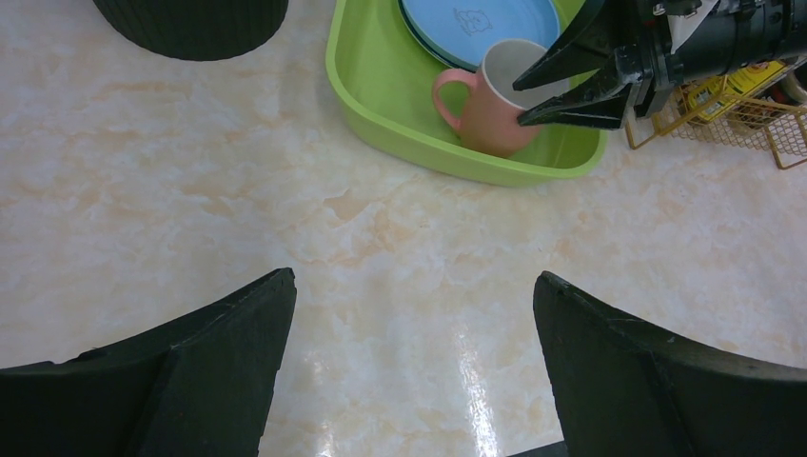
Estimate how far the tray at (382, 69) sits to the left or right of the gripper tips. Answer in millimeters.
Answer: left by 32 mm
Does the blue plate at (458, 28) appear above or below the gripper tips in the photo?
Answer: above
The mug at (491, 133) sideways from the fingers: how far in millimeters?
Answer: right by 74 mm
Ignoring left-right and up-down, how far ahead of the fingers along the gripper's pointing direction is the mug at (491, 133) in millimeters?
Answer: 229 mm
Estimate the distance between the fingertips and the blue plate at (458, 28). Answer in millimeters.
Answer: 422 mm
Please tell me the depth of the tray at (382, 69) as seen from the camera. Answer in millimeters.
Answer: 449 mm
